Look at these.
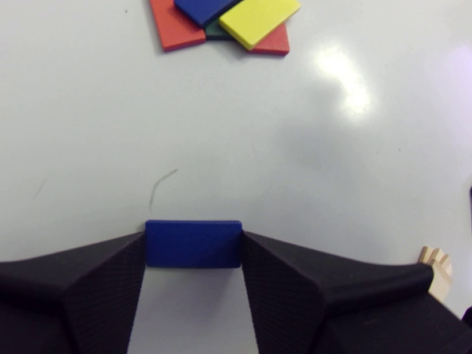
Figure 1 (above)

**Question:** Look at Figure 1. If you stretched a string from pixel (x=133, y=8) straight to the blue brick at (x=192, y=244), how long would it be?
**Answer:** Pixel (x=133, y=8) and the blue brick at (x=192, y=244) are 5.4 in apart.

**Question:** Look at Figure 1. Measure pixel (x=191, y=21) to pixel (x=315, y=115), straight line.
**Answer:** Pixel (x=191, y=21) and pixel (x=315, y=115) sit about 3.0 in from each other.

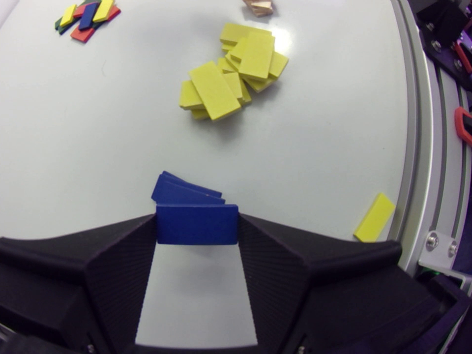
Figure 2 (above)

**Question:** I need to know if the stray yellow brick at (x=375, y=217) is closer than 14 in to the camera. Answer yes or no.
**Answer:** Yes

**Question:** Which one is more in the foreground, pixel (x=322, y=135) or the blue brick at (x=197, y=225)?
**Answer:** Of the two, pixel (x=322, y=135) and the blue brick at (x=197, y=225), the one nearest the camera is the blue brick at (x=197, y=225).

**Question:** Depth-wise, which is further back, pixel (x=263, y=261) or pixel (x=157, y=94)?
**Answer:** Ranking pixel (x=263, y=261) and pixel (x=157, y=94) by depth, the farther comes out as pixel (x=157, y=94).

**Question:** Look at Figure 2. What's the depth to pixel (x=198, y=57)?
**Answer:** Seen from the camera, pixel (x=198, y=57) lies at a depth of 7.1 in.

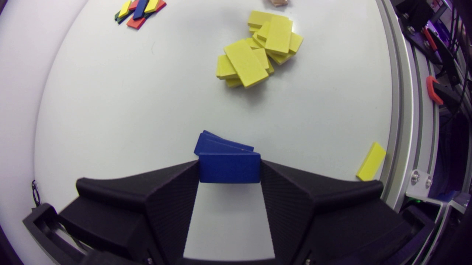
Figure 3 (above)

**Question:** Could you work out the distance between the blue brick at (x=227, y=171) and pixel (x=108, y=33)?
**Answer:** A string stretched from the blue brick at (x=227, y=171) to pixel (x=108, y=33) would measure 13.1 in.

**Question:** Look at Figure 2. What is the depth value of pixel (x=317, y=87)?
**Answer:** The z-distance from the camera to pixel (x=317, y=87) is 6.8 in.

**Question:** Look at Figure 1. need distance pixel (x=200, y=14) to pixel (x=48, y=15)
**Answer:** The distance from pixel (x=200, y=14) to pixel (x=48, y=15) is 3.7 in.

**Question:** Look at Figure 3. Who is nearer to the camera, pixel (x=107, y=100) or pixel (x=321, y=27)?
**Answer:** Between pixel (x=107, y=100) and pixel (x=321, y=27), the one more in the foreground is pixel (x=321, y=27).

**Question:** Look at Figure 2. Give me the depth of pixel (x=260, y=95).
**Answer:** Seen from the camera, pixel (x=260, y=95) lies at a depth of 6.9 in.

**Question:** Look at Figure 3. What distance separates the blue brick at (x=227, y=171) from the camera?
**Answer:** The image puts the blue brick at (x=227, y=171) at a depth of 5.4 in.

